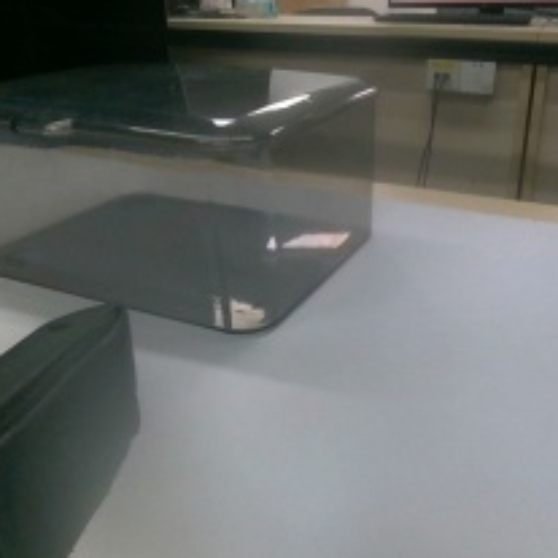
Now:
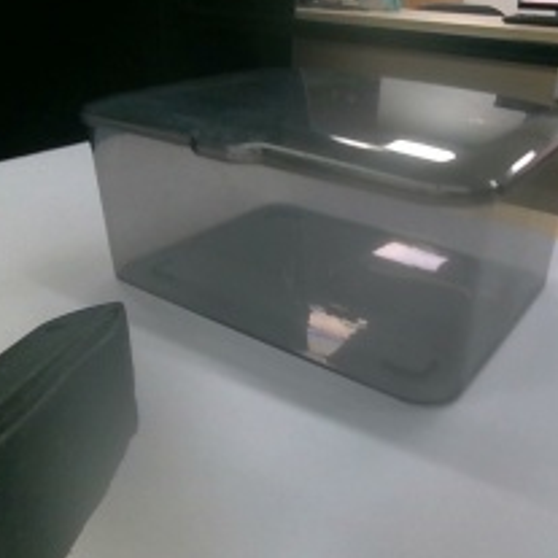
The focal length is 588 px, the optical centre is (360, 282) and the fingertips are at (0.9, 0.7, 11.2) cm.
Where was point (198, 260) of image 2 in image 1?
[51, 245]
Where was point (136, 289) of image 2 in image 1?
out of view
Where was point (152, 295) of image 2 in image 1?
[3, 278]
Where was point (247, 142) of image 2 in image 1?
[60, 120]
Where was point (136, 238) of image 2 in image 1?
out of view
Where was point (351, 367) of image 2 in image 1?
[184, 313]
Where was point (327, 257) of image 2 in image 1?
[169, 228]
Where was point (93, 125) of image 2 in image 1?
out of view
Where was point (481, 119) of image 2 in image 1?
[285, 86]
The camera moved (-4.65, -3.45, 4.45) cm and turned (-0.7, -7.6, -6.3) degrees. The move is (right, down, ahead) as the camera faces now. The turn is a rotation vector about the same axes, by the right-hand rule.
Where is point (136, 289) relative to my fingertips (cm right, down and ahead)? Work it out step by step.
Match in image 1: out of view, so can't triangulate
Depth by eye ≈ 33.9 cm
Right of the camera = (x - centre x) · depth / focal length = (136 - 360) · 33.9 / 588 = -12.9 cm
Down from the camera = (y - centre y) · depth / focal length = (289 - 282) · 33.9 / 588 = 0.4 cm
Offset = (right, down, depth) - fingertips = (-12.9, 0.4, 33.9) - (0.9, 0.7, 11.2) = (-13.8, -0.3, 22.7) cm
Is that point where the fingertips would close? no
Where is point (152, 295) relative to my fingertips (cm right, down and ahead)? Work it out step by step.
Match in image 1: (3, 278)
Lens distortion: small
With the camera's turn undone = (3, 278) rotated by (0.7, 7.6, 6.3) degrees = (105, 239)
Parallax in y = 239 - 295 = -56 px
Pixels from centre = 239 - 282 = -43 px
Depth = (focal length · move down - pixels from centre · move ahead) / parallax = (588 · (-3.45) - (-43) · 4.45) / (-56) = (-2028.6 - (-191.35)) / (-56) = -1837.25 / (-56) = 32.8 cm
Right of the camera = (x - centre x) · depth / focal length = (152 - 360) · 32.8 / 588 = -11.6 cm
Down from the camera = (y - centre y) · depth / focal length = (295 - 282) · 32.8 / 588 = 0.7 cm
Offset = (right, down, depth) - fingertips = (-11.6, 0.7, 32.8) - (0.9, 0.7, 11.2) = (-12.5, 0.0, 21.6) cm
Is that point where the fingertips would close? no
